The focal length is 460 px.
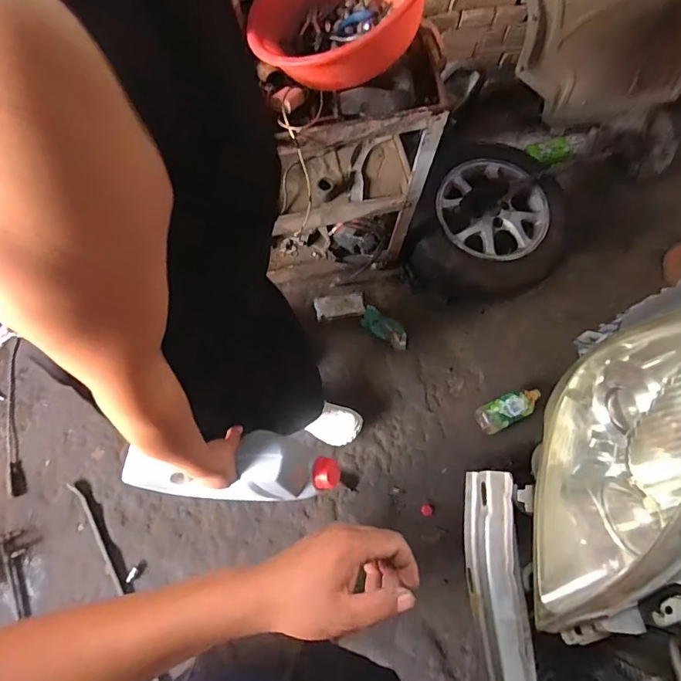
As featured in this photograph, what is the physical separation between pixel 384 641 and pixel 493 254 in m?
1.22

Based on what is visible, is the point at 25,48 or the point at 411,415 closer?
the point at 25,48

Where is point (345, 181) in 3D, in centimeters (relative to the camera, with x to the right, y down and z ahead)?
(1.4, -44.3, 128.1)

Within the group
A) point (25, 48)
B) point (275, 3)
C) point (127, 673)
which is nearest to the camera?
point (25, 48)

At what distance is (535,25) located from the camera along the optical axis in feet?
4.65

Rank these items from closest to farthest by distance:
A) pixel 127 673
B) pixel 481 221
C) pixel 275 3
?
pixel 127 673 → pixel 275 3 → pixel 481 221

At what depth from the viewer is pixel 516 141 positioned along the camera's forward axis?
184.5 cm

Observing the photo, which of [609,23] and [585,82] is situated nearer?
[609,23]

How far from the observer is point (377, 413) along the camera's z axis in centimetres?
153.1

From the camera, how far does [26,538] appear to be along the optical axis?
134.8 centimetres

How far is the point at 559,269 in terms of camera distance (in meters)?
1.66

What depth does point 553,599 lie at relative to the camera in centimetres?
58.6

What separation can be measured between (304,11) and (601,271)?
1.31m

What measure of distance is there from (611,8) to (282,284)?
1326 millimetres

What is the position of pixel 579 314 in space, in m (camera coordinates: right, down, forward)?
(0.852, -0.092, 1.645)

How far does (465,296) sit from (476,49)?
0.85 meters

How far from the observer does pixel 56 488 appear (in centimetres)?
141.2

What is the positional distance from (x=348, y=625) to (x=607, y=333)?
1.895 feet

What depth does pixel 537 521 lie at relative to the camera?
2.051 ft

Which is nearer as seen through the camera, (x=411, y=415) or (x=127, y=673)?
(x=127, y=673)

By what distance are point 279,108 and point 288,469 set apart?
0.69 meters

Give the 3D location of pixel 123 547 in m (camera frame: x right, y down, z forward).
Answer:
(-0.646, 0.614, 1.372)

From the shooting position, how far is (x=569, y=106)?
5.562 feet
